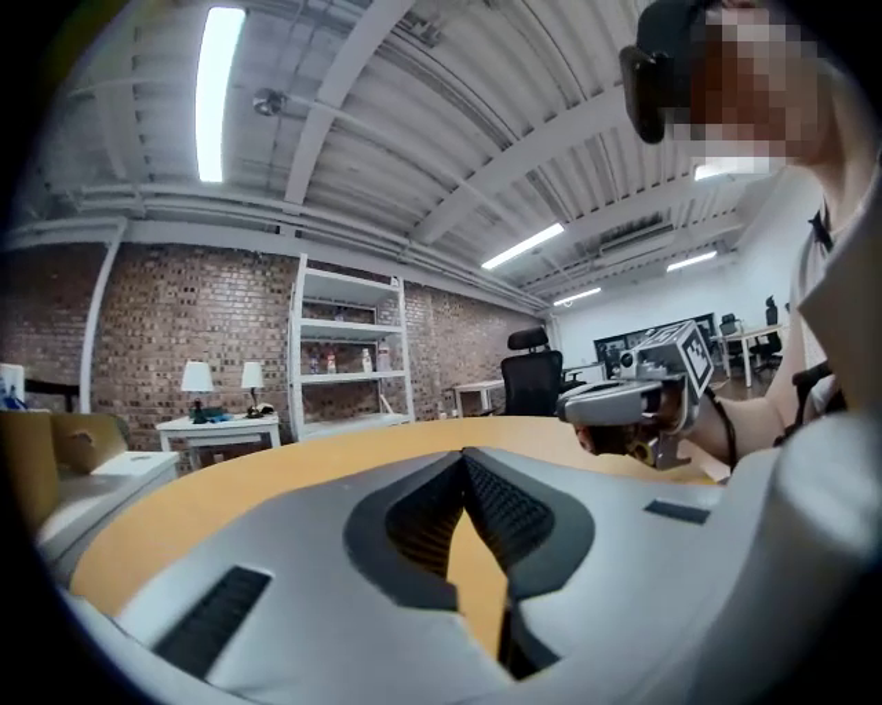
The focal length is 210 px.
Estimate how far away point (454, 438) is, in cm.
55.2
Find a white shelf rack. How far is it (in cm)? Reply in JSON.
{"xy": [352, 351], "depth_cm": 212.6}
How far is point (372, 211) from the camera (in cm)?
212.0
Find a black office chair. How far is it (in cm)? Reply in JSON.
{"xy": [536, 373], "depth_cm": 149.3}
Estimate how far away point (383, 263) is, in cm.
259.4
